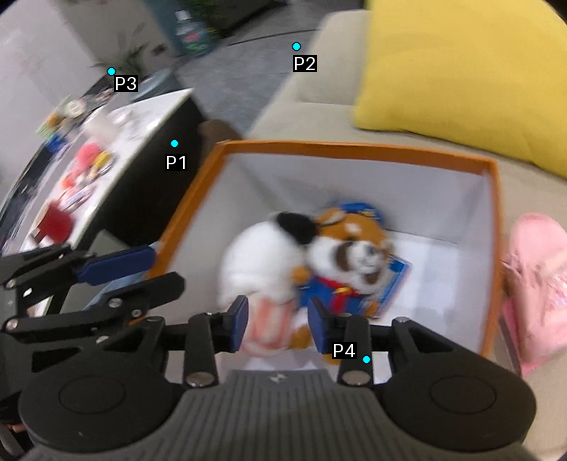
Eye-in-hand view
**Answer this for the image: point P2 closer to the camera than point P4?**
no

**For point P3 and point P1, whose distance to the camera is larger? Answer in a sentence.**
Comparing how far point P3 and point P1 are from the camera, the farther is point P3.

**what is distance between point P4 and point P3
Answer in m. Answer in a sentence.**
The direct distance between point P4 and point P3 works out to 2.56 meters.

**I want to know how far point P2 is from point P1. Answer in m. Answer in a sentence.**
The actual distance between point P2 and point P1 is close to 1.34 meters.

